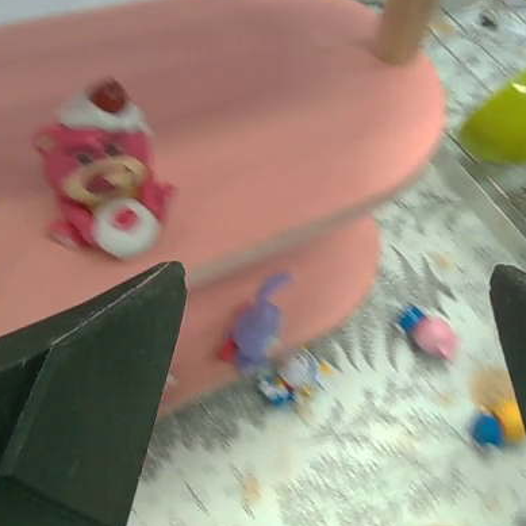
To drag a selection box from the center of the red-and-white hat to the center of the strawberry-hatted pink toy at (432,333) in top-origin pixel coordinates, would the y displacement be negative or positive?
positive
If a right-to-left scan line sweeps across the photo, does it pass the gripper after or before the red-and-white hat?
before
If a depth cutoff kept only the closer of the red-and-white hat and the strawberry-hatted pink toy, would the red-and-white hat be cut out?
no
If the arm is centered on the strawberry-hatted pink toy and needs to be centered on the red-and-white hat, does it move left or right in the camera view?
left
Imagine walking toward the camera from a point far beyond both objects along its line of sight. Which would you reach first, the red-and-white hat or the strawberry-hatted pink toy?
the strawberry-hatted pink toy
